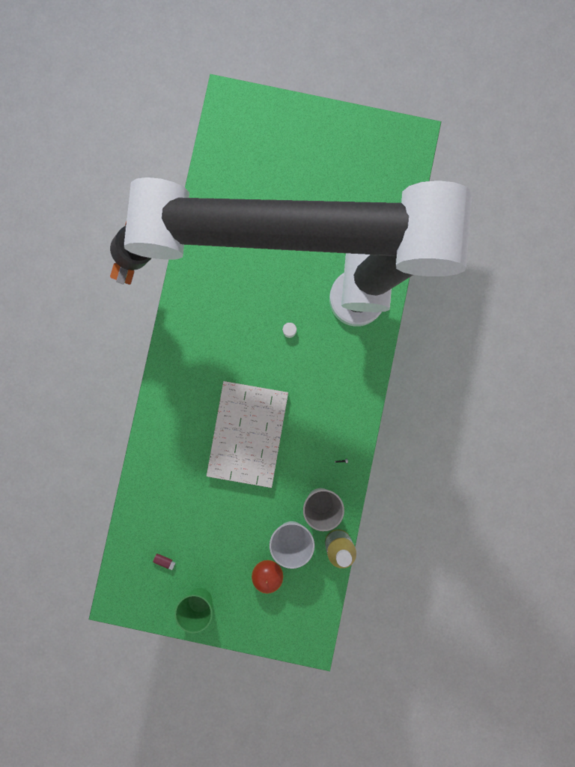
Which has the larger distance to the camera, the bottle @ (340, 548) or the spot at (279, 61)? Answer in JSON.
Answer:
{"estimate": "spot at (279, 61)"}
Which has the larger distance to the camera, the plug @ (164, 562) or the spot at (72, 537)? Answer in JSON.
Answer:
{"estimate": "spot at (72, 537)"}
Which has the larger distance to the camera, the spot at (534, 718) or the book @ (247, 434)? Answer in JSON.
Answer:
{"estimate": "spot at (534, 718)"}
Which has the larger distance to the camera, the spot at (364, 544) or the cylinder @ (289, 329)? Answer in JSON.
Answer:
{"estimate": "spot at (364, 544)"}
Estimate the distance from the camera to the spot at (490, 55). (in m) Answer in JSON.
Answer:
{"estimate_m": 1.97}
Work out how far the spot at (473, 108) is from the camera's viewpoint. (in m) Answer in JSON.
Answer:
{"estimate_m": 1.96}
